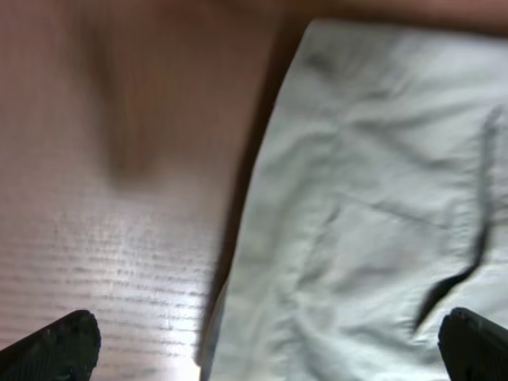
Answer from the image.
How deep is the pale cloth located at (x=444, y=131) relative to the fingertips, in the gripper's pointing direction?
Approx. 11.7 cm.
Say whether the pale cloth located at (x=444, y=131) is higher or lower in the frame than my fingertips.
Higher.
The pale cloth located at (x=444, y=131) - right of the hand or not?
Yes
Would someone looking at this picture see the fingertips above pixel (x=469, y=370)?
Yes.
